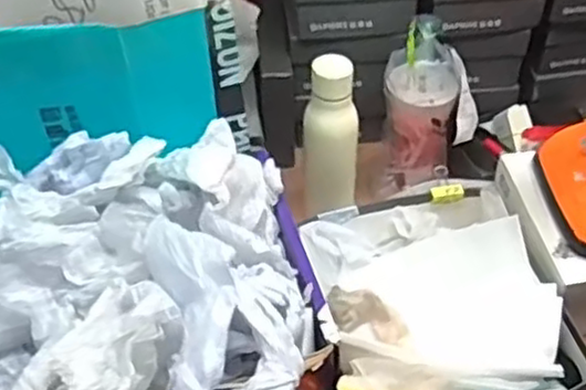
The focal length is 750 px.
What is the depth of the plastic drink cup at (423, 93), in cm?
96.7
